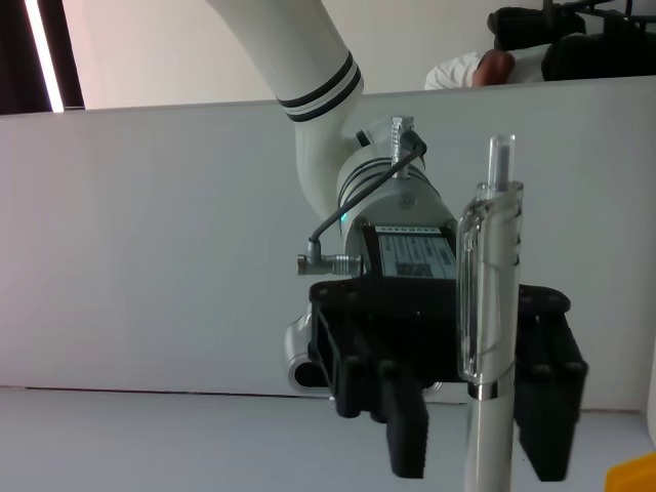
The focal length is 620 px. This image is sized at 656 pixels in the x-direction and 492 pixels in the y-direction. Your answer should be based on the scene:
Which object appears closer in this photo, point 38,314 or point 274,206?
point 274,206

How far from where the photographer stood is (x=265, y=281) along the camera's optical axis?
817mm

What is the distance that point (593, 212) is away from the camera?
0.703 meters

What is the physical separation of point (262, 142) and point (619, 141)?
0.397m

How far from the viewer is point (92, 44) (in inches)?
70.98

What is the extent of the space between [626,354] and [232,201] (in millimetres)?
514

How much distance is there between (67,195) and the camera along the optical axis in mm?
820

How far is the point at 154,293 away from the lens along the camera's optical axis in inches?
33.66

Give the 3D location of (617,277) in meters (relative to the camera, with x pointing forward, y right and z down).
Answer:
(0.724, 0.341, 0.033)

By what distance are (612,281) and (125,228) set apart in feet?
1.982

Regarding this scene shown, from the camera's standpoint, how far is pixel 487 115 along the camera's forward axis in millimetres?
692

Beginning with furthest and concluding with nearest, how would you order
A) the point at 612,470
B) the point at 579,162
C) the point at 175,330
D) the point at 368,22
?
the point at 368,22 > the point at 175,330 > the point at 579,162 > the point at 612,470

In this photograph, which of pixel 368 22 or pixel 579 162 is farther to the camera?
pixel 368 22

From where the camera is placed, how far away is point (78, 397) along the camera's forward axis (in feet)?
3.001

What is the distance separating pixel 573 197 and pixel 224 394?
20.96 inches

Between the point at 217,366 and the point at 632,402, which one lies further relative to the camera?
the point at 217,366

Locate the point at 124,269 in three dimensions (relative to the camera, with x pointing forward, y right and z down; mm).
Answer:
(848, -266, 28)

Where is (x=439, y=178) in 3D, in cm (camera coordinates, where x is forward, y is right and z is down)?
(72.6, 13.7, -8.1)

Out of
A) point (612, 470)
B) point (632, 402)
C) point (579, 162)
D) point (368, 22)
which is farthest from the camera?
point (368, 22)

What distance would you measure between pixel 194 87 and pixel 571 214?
1.280 metres

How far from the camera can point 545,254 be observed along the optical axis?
73.2 cm

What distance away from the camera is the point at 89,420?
0.855 metres

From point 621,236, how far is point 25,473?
2.466ft
